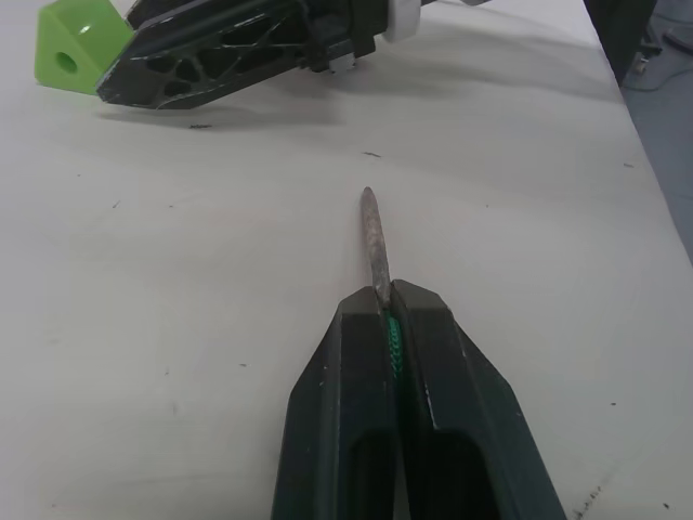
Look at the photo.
> what is distance of pixel (430, 308) to the camera
A) 15.2 cm
B) 7.8 cm
B
> distance camera pixel (222, 492)
A) 7.9 cm
B) 14.8 cm
A
> Which is closer to the camera if you compare pixel (256, 73) and pixel (224, 365)?
A) pixel (224, 365)
B) pixel (256, 73)
A
> Guess how far pixel (120, 130) is from the lens.
A) 5.9 cm
B) 9.4 cm
C) 15.1 cm
C
> Tell me the distance from the viewpoint to pixel (239, 333).
A) 10.0 cm
B) 22.0 cm
A
> Need depth of pixel (330, 26) from the camera.
A) 14.1 cm
B) 55.4 cm
C) 7.1 cm
D) 27.9 cm
A
